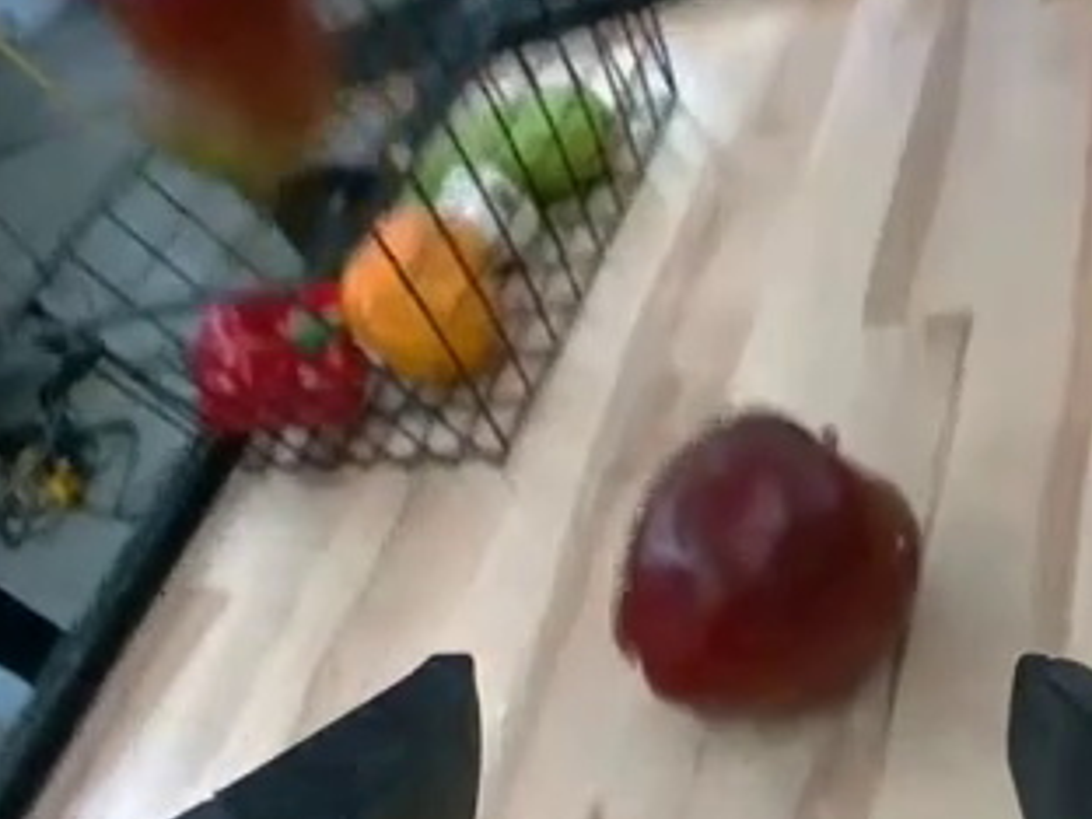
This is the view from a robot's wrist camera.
Input: i wonder if the dark red apple is wider than 0.1 m
a. No
b. Yes
Output: a
Input: For this image, determine the depth of the dark red apple.
a. 0.284 m
b. 0.077 m
c. 0.148 m
d. 0.040 m
Output: a
